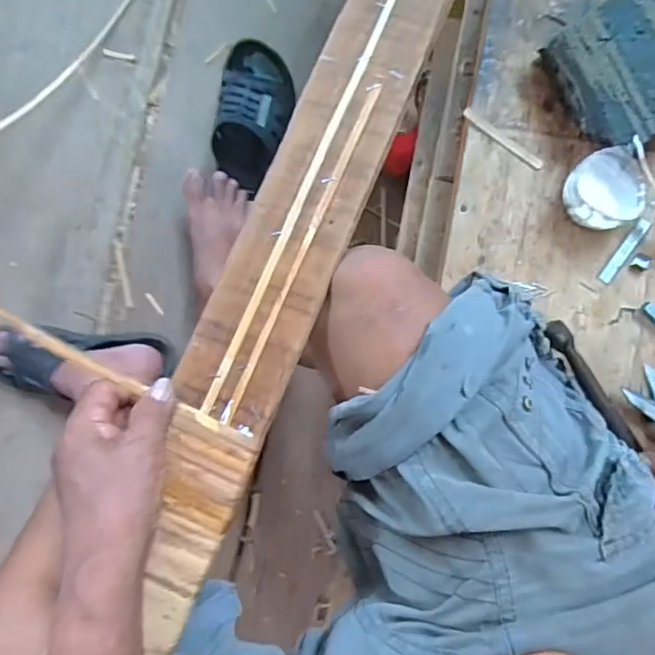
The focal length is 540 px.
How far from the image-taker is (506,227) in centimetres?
45.0

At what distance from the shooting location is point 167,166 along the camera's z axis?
816 millimetres

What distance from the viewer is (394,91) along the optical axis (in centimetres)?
39.5

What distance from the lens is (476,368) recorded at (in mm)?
329

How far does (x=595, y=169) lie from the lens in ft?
1.384

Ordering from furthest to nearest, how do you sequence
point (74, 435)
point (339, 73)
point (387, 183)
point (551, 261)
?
point (387, 183) > point (551, 261) > point (339, 73) > point (74, 435)

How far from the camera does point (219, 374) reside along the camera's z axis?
376 mm

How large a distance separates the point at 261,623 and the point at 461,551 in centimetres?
54.8

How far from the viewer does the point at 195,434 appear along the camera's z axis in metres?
0.367

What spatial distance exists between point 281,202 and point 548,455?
9.67 inches

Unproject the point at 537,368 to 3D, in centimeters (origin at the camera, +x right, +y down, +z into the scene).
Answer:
(14.8, 2.9, 37.8)

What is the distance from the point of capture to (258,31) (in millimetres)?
821

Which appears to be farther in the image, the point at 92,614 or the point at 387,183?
the point at 387,183

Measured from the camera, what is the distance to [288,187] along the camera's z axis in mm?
392

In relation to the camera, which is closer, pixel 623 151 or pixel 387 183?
pixel 623 151

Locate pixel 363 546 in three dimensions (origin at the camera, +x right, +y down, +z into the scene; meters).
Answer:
(0.028, 0.168, 0.419)

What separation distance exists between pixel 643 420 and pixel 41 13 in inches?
38.31

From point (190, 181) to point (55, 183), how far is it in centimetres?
24.7

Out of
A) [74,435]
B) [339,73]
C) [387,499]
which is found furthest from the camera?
[339,73]

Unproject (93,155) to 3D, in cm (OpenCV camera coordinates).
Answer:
(-35.5, -26.2, 83.7)

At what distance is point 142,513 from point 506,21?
47.2cm

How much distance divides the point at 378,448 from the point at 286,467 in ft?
1.447
